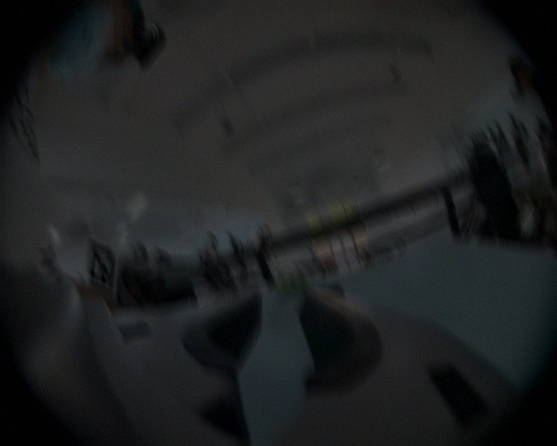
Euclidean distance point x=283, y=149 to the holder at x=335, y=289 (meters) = 4.8
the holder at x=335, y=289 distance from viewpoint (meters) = 0.3
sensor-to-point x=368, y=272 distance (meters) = 0.5
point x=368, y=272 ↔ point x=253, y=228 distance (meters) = 5.8
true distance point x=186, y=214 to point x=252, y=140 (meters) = 4.7
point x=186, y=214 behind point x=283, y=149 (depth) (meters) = 1.1
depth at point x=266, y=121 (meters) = 2.9
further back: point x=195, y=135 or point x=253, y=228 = point x=253, y=228
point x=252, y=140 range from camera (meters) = 3.3
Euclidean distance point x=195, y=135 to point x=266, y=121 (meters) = 1.8
